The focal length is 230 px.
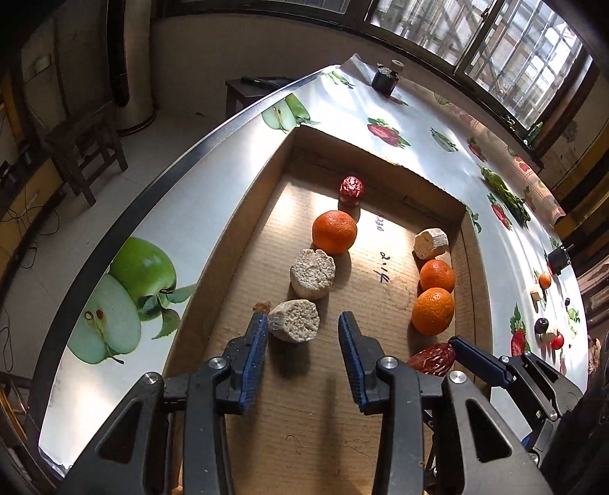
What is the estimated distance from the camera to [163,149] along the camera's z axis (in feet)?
3.777

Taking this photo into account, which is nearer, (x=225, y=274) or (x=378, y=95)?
(x=225, y=274)

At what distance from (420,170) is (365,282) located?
21.8cm

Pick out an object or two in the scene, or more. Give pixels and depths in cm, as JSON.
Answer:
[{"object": "cardboard box", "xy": [244, 236], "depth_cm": 15.1}, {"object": "red jujube", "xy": [352, 189], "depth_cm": 18.9}]

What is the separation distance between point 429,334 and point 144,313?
0.192 m

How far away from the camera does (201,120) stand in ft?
4.465

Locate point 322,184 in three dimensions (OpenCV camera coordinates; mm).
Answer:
(17, -66, 208)

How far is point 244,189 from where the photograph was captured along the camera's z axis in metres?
0.178

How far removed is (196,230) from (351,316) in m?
0.114

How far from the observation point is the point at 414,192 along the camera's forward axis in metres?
0.213

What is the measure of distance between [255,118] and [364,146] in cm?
14.7

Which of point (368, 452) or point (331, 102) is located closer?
point (368, 452)

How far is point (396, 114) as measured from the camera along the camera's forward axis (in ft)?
1.245

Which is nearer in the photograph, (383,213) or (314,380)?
(314,380)

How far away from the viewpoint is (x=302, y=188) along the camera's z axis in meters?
0.200

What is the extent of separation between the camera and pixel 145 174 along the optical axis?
3.398 feet

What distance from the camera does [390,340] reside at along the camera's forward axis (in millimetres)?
151

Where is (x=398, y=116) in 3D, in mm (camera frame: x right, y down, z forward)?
(186, -276, 374)
